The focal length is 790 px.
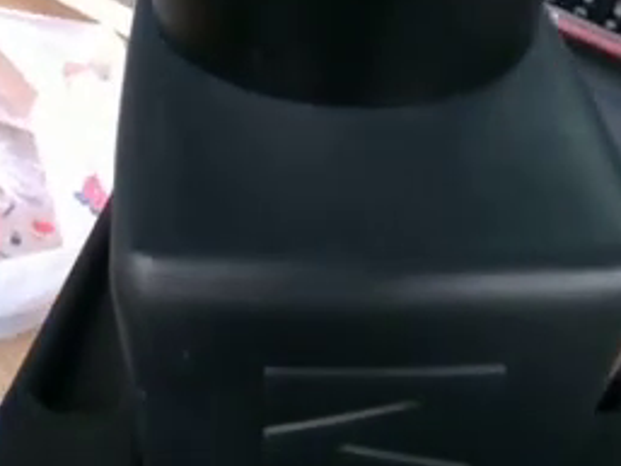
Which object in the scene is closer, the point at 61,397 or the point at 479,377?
the point at 479,377

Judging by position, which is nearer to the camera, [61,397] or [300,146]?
[300,146]

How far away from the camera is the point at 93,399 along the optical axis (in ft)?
0.263

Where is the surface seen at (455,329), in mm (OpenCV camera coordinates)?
(10, 6, 55)

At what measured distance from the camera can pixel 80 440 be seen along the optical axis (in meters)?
0.074

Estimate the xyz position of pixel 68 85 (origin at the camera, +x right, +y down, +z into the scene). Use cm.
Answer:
(-15.2, -9.2, 48.0)

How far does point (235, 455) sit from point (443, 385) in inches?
0.69

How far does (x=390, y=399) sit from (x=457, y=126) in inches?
0.83

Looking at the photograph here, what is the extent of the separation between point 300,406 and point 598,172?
28 mm

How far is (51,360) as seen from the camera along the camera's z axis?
8.2cm

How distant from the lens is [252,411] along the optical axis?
59mm

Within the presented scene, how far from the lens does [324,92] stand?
60 mm

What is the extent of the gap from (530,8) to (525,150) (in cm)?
1.2

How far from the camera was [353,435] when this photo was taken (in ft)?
0.204

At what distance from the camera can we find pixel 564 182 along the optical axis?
0.191 ft

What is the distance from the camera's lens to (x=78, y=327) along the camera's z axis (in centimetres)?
8.6

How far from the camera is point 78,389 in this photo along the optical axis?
3.17 inches

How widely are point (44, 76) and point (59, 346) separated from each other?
431 millimetres

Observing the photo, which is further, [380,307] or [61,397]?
[61,397]

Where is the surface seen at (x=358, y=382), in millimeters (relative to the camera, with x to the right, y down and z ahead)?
(3, 11, 58)
